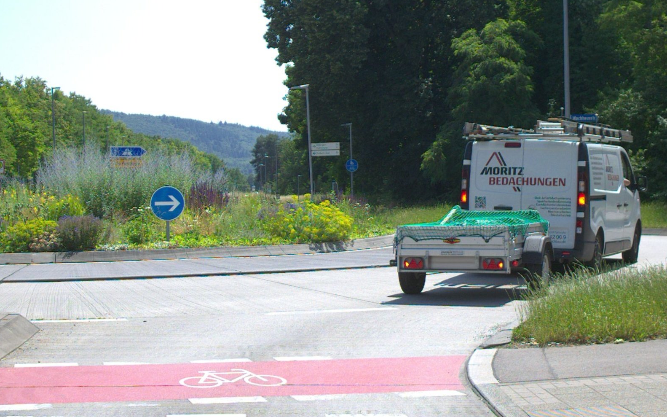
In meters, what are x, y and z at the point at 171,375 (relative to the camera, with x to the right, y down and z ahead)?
(-1.25, 1.27, 11.11)

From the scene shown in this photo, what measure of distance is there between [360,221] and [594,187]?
7.35m

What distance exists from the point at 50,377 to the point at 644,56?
190ft

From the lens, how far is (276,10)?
7294 cm

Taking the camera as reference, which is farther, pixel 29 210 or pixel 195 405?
pixel 29 210

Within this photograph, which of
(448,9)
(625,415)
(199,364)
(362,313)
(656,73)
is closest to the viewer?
(625,415)

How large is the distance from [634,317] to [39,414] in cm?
582

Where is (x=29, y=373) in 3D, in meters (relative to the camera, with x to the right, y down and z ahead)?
(-2.36, 1.27, 11.18)

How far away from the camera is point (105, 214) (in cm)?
2399

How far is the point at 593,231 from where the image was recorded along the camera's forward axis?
1969 centimetres

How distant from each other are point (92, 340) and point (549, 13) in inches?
2673

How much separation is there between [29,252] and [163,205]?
269 cm

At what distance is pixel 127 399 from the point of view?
9916 mm

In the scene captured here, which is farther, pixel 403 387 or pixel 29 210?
pixel 29 210

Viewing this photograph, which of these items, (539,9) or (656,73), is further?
(539,9)

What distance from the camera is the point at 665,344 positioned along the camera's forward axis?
12583 mm

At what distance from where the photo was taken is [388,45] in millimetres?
78212

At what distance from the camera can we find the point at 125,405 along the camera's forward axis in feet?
31.6

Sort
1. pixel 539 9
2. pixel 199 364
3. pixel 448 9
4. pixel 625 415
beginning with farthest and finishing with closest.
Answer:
pixel 539 9, pixel 448 9, pixel 199 364, pixel 625 415

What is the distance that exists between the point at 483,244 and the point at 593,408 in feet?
24.1

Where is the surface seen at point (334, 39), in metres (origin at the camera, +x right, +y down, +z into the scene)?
(0.06, -8.06, 69.52)

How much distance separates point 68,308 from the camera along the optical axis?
1669 centimetres

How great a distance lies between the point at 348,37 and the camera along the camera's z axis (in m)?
70.6
